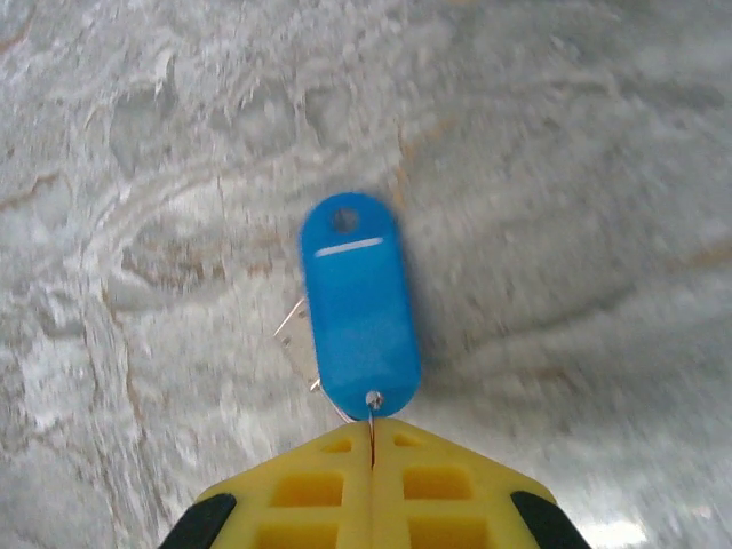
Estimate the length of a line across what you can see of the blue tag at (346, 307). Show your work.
Actual span ≈ 2.2 cm
Edges: (308, 314), (408, 297)
Apparent span = √((408 - 308)² + (314 - 297)²) = 101 px
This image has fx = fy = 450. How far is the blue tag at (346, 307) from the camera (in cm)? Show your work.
Distance = focal length · actual span / apparent span = 450 · 2.2 / 101 = 9.8 cm
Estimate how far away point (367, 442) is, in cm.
8.1
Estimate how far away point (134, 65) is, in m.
0.120
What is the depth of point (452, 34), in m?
0.085
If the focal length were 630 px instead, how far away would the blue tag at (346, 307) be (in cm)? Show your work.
Distance = focal length · actual span / apparent span = 630 · 2.2 / 101 = 13.7 cm
